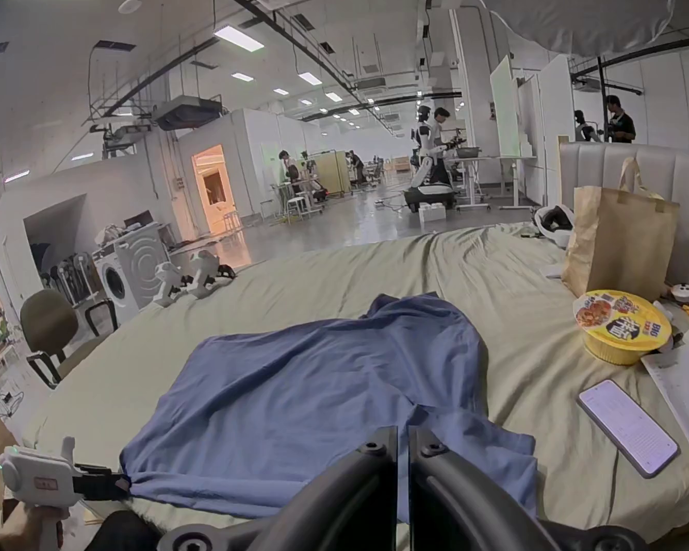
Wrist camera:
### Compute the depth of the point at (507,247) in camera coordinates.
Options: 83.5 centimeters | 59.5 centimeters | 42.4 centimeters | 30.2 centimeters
83.5 centimeters

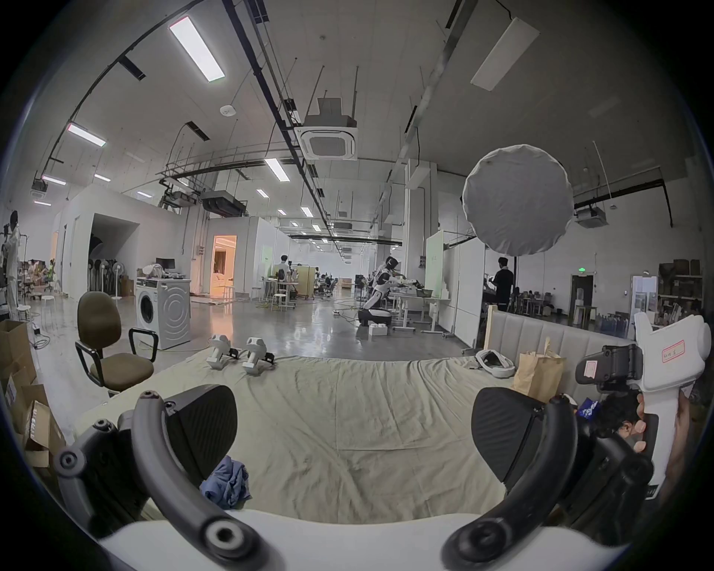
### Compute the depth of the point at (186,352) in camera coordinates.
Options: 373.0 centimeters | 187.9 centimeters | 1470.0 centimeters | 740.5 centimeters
187.9 centimeters

